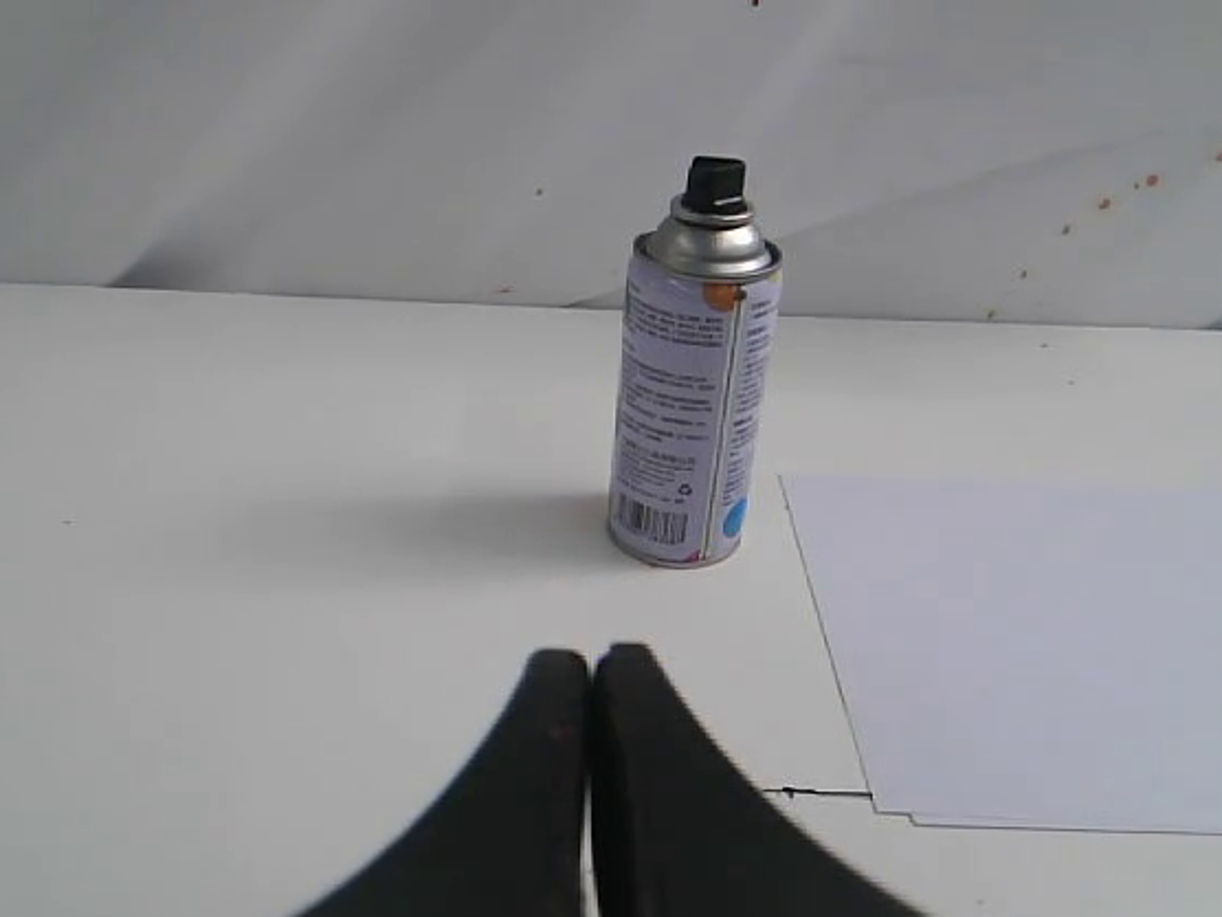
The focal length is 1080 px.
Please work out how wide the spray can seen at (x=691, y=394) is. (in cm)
5.7
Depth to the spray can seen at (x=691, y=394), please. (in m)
0.418
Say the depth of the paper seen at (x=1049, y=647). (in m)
0.427
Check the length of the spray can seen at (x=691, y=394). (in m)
0.165
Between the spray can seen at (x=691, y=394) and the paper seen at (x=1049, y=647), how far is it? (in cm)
17.2
